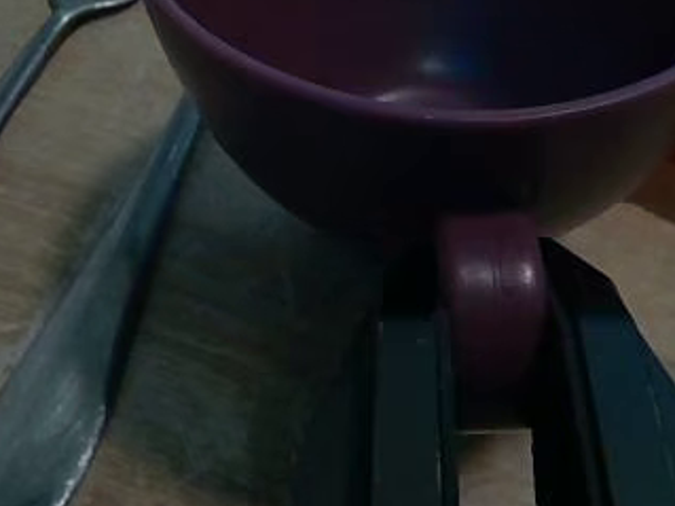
Estimate depth: point <403, 485>.
approximately 7.0 cm
Distance of point <551, 149> from camera < 15 cm? Return a boolean.
true
Which is the far one, point <337, 443> or point <132, 113>?
point <132, 113>
Depth to point <629, 439>, please.
approximately 7.3 cm
Is point <513, 282> farther from the camera than point <102, 430>? Return a boolean.
false
